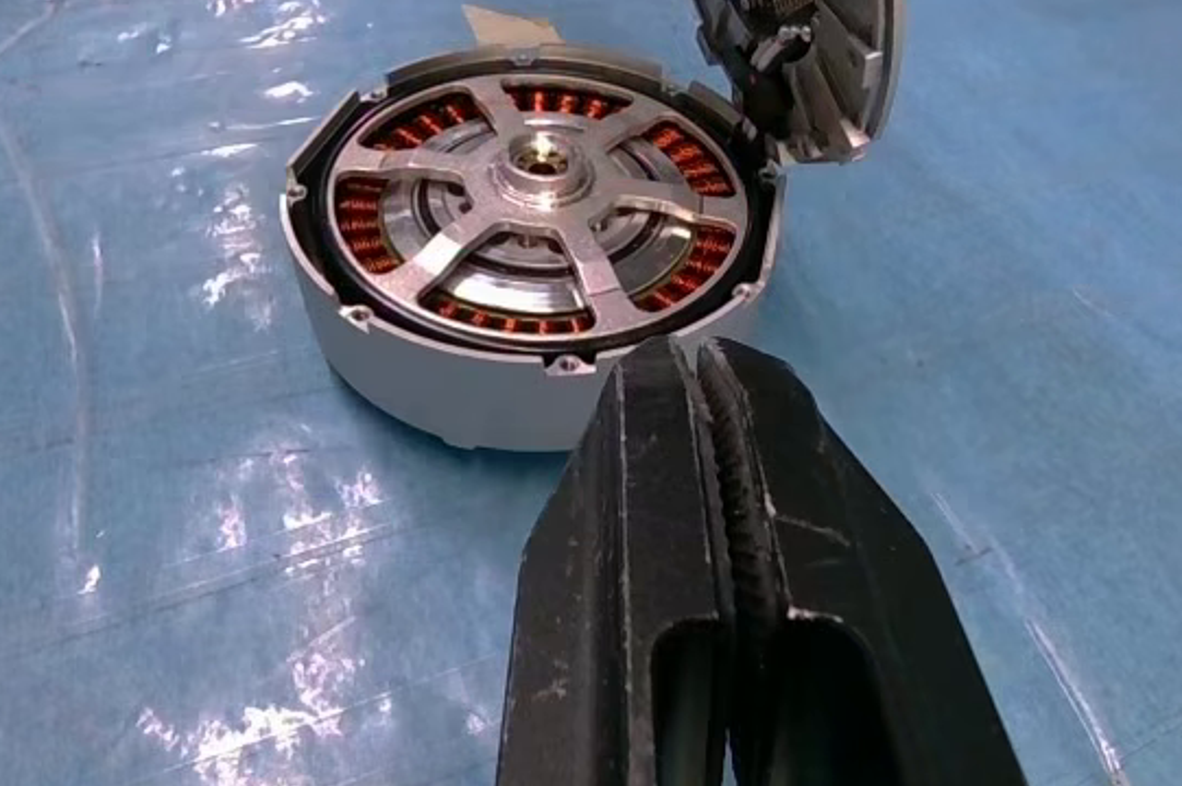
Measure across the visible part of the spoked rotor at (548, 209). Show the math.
Actual size ≈ 7.7 cm
Endpoints: (333, 209), (746, 209)
Apparent size = 746 - 333 = 413 px
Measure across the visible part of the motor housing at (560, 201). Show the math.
Actual size ≈ 9.8 cm
Endpoints: (334, 372), (709, 89)
Apparent size = sqrt((709 - 334)^2 + (372 - 89)^2) = 470 px
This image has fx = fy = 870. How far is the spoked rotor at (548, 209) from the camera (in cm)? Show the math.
Depth = focal length * actual size / apparent size = 870 * 7.7 / 413 = 16.2 cm
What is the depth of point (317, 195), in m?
0.16
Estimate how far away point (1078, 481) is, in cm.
16.6
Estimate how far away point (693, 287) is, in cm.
15.1
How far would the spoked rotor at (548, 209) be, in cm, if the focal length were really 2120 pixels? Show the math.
Depth = focal length * actual size / apparent size = 2120 * 7.7 / 413 = 39.5 cm
